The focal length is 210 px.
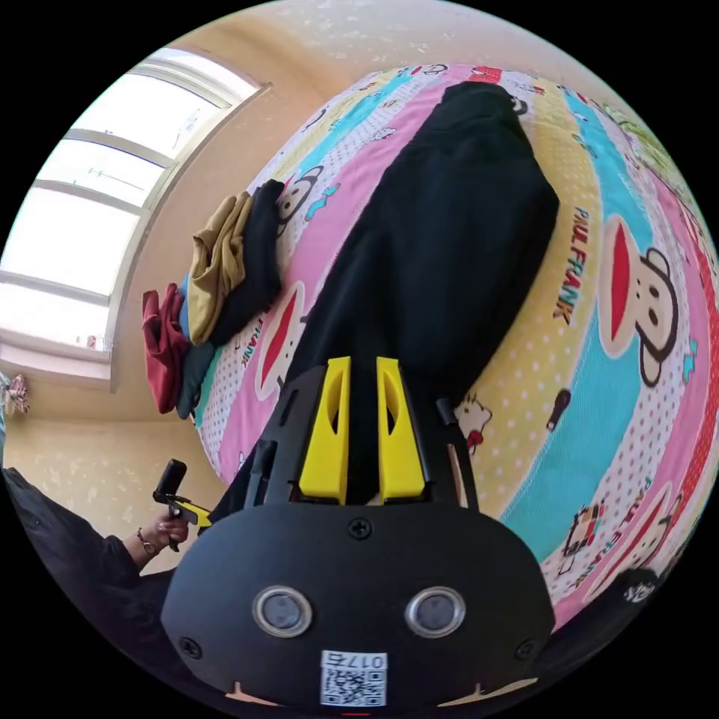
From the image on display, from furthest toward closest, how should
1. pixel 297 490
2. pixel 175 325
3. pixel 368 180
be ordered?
pixel 175 325 → pixel 368 180 → pixel 297 490

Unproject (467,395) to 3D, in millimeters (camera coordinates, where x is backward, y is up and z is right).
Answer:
(-173, -23, 94)

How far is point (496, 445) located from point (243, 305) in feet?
1.300

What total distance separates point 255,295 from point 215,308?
92 mm

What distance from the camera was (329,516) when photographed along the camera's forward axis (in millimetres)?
47

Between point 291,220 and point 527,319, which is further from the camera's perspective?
point 291,220

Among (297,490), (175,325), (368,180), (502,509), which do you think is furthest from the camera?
(175,325)

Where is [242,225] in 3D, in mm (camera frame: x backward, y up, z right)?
(-290, 256, -215)

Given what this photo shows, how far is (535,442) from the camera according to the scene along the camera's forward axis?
0.142 metres

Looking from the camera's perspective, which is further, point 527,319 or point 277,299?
point 277,299

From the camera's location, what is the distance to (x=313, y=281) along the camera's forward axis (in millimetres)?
275

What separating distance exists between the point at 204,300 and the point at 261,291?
117 millimetres

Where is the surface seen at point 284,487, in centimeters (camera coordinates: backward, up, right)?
(-5.8, -3.8, -2.5)

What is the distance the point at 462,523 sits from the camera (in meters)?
0.044

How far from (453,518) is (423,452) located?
2.7cm

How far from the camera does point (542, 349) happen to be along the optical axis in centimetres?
14.8

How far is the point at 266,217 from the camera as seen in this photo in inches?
12.24

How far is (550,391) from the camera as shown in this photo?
0.141 metres

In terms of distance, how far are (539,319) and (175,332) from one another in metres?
0.602

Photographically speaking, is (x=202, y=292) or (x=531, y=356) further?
(x=202, y=292)

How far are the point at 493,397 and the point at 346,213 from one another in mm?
305

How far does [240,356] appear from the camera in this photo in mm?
350

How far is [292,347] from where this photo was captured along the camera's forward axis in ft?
0.918
